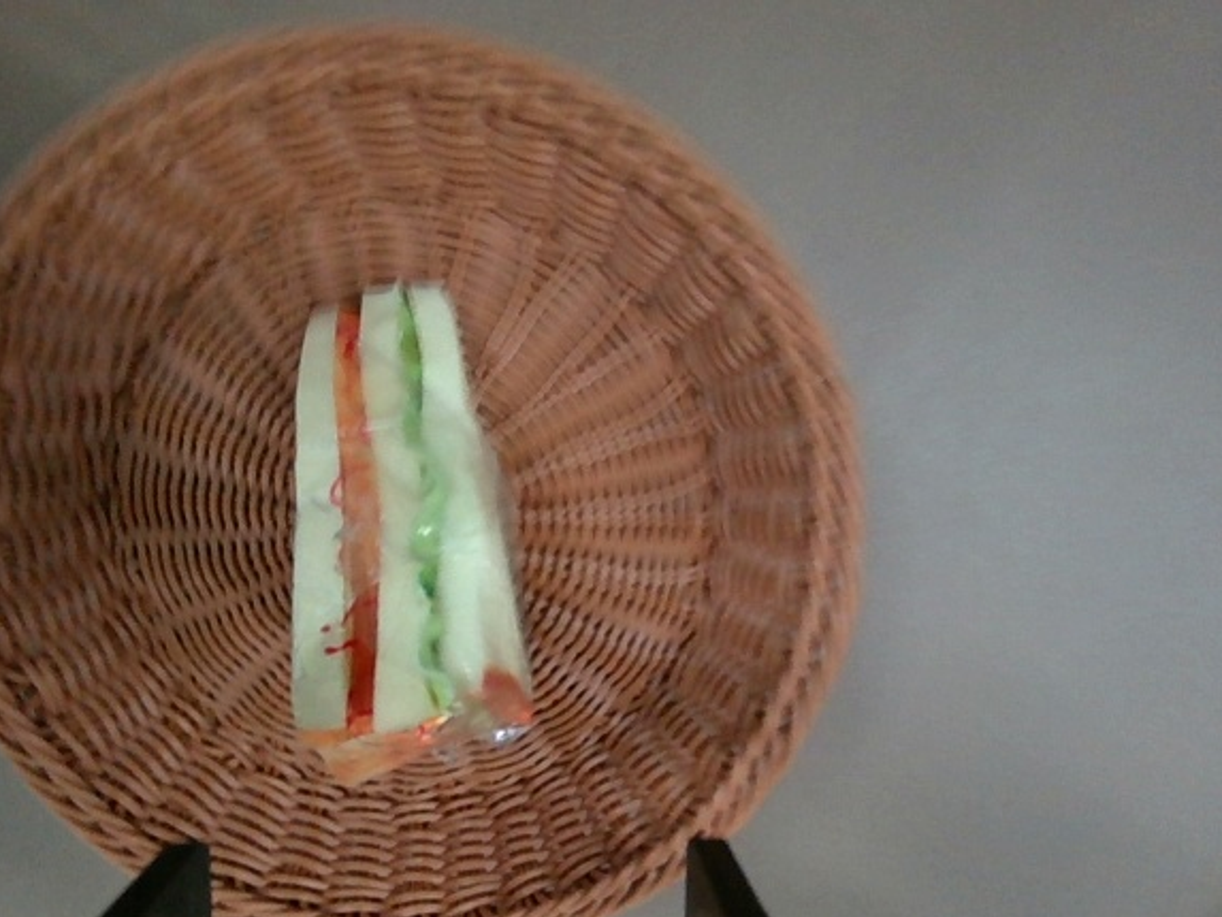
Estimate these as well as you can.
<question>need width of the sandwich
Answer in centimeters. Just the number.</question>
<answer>5.6</answer>
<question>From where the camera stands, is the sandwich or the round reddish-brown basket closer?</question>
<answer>sandwich</answer>
